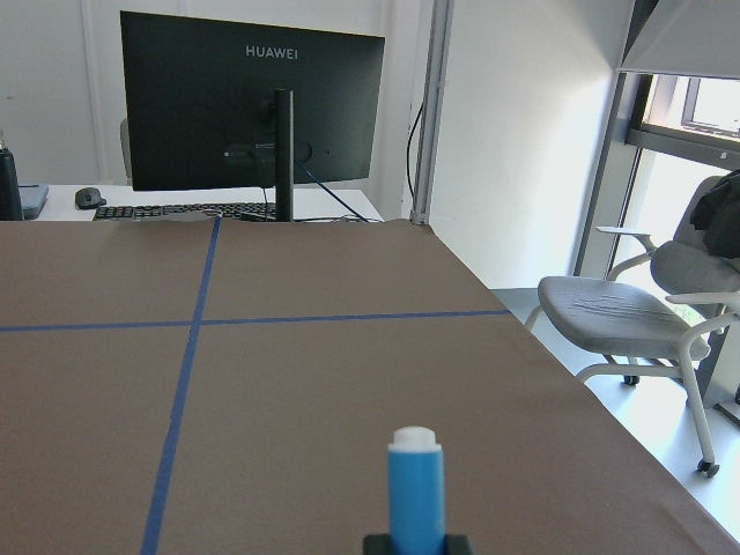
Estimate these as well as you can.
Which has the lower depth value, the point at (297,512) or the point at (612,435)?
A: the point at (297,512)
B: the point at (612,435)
A
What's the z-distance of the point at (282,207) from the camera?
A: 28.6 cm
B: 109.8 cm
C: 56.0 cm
B
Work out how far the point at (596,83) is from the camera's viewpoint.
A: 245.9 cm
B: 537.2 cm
A
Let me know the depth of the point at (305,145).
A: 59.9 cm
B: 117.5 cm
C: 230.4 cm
B
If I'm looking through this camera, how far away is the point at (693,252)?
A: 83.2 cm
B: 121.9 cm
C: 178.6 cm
C
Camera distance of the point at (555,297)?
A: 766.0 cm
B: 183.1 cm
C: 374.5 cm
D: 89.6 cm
B
